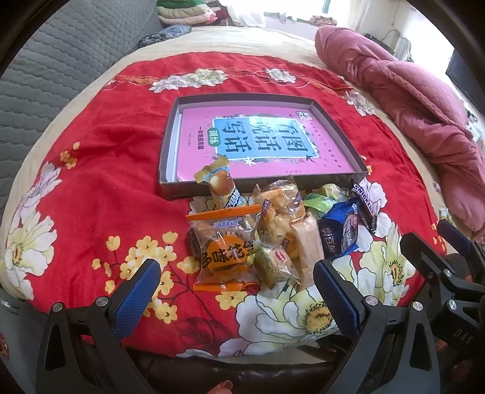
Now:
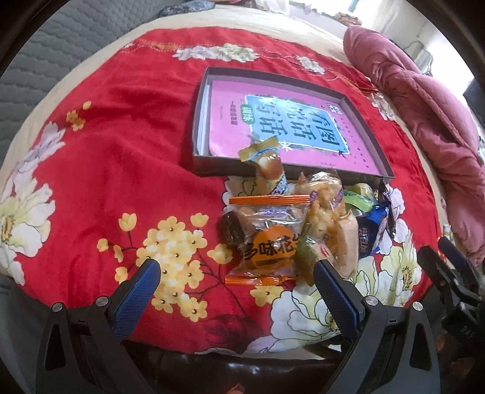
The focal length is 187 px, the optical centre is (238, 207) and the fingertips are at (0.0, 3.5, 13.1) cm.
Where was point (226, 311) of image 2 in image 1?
[194, 314]
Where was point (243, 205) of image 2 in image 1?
[200, 220]
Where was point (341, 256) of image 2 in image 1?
[301, 259]
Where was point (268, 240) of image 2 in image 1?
[219, 249]
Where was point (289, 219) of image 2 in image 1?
[240, 228]
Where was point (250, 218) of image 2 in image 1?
[204, 231]
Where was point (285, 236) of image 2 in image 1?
[236, 244]
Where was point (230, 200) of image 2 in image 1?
[187, 218]
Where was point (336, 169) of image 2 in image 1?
[295, 175]
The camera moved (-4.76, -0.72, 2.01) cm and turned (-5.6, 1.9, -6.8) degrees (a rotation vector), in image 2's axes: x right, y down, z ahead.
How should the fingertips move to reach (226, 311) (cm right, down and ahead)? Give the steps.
Match in image 1: (194, 314)
Lens distortion: too large to triangulate
Depth ≈ 14.1 cm
Right of the camera ≈ -1.1 cm
Down from the camera ≈ 8.8 cm
Offset = (right, down, depth) − fingertips = (-1.1, 8.8, 14.1) − (0.0, 3.5, 13.1) = (-1.1, 5.3, 1.0) cm
Would the fingertips close on that exact spot? no
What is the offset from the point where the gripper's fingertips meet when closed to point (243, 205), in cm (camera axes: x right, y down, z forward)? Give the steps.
Match in image 1: (200, 220)
Lens distortion: small
Without the rotation = (200, 220) rotated by (5.6, -1.9, 6.8) degrees = (193, 197)
Disparity in x = 193 − 243 = -50 px
Pixels from centre = 193 − 238 = -45 px
Depth = (focal length × move right − pixels from centre × move ahead) ÷ disparity = (187 × (-4.76) − (-45) × 2.01) ÷ (-50) = (-890.12 − (-90.45)) ÷ (-50) = -799.67 ÷ (-50) = 16.0 cm
Right of the camera = (x − centre x) × depth ÷ focal length = (243 − 238) × 16.0 ÷ 187 = 0.4 cm
Down from the camera = (y − centre y) × depth ÷ focal length = (205 − 207) × 16.0 ÷ 187 = -0.2 cm
Offset = (right, down, depth) − fingertips = (0.4, -0.2, 16.0) − (0.0, 3.5, 13.1) = (0.4, -3.7, 2.9) cm
Would the fingertips close on that exact spot? no
